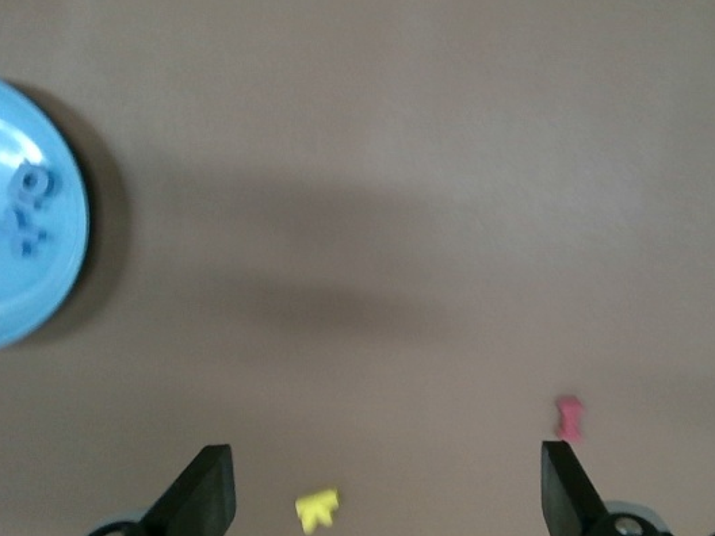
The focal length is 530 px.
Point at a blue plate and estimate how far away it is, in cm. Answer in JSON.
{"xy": [35, 192], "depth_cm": 37.2}
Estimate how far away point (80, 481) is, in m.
0.410
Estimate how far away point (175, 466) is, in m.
0.408
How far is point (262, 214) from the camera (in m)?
0.384
